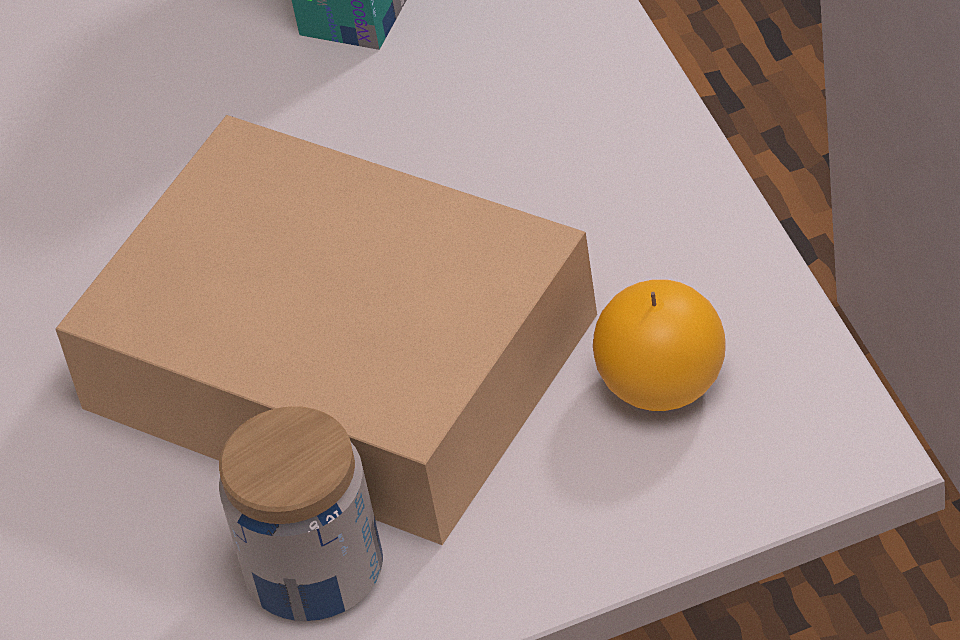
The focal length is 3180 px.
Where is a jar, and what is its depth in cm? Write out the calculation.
Position in the image: (299, 513)
Edge pixels: (273, 409), (325, 617)
Apparent span = √((325 - 273)² + (617 - 409)²) = 214 px
Real span ≈ 12.6 cm
Depth = focal length × real span / apparent span = 3180 × 12.6 / 214 = 187.2 cm
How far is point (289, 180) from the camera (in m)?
1.968
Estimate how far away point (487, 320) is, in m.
1.872
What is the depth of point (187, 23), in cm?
218.8
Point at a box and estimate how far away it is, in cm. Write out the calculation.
Position in the image: (334, 315)
Edge pixels: (125, 241), (540, 398)
Apparent span = √((540 - 125)² + (398 - 241)²) = 444 px
Real span ≈ 27.3 cm
Depth = focal length × real span / apparent span = 3180 × 27.3 / 444 = 195.5 cm
